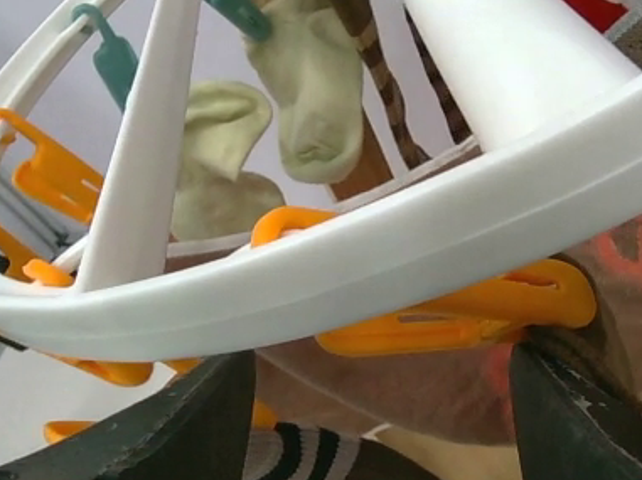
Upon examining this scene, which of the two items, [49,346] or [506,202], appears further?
[49,346]

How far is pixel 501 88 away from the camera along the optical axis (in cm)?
10.5

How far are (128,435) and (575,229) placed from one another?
0.066 metres

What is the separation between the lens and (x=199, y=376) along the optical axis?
118mm

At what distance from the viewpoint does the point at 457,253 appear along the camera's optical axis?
0.282ft

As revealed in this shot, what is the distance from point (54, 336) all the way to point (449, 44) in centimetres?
8.9

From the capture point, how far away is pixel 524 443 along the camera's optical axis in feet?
0.414

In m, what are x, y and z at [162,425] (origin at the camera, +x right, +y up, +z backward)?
(-0.022, -0.026, -0.096)

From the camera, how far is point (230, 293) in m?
0.099

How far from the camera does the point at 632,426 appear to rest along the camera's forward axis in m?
0.089

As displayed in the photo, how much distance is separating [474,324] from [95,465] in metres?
0.072

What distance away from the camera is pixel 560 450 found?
10.1cm

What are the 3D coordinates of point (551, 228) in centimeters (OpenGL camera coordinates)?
(3.0, 0.2, -8.2)

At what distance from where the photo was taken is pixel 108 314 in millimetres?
113

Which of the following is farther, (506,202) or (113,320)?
(113,320)

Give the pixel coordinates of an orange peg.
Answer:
[450,319]

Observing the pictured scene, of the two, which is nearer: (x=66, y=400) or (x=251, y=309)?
(x=251, y=309)

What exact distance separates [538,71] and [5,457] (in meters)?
0.813
